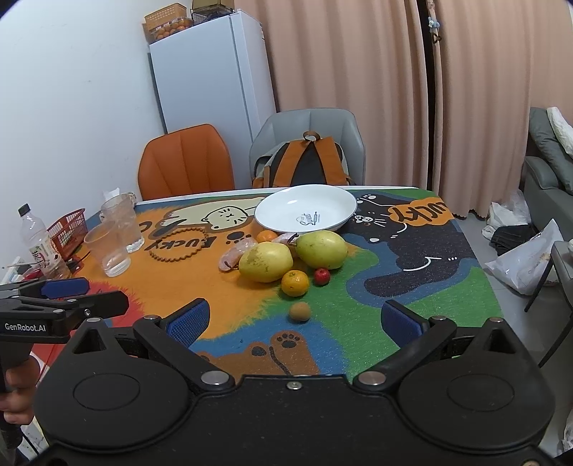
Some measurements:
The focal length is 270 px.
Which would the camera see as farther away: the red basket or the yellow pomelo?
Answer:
the red basket
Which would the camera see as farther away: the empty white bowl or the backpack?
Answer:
the backpack
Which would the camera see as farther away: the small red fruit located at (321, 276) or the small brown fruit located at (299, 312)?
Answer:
the small red fruit
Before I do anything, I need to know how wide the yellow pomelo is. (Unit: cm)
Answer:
8.1 cm
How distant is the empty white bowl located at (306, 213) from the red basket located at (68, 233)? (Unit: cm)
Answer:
75.1 cm
